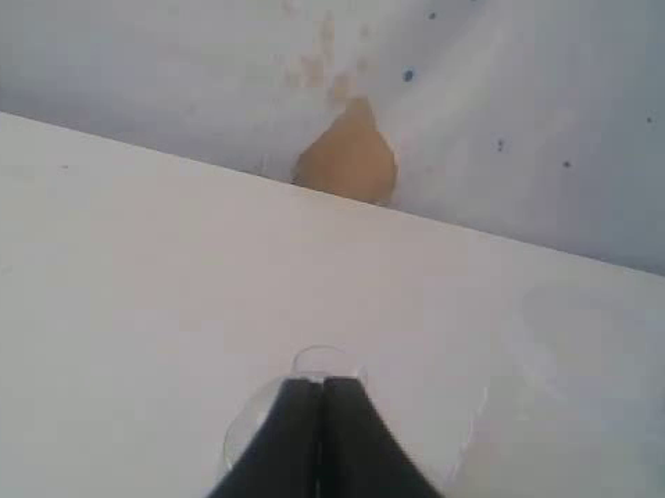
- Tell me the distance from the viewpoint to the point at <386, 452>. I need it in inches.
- 3.6 inches
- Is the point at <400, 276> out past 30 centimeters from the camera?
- yes
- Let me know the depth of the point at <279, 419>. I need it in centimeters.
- 9.9 centimeters
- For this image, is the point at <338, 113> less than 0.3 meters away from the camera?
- no
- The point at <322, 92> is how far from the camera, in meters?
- 0.670 meters
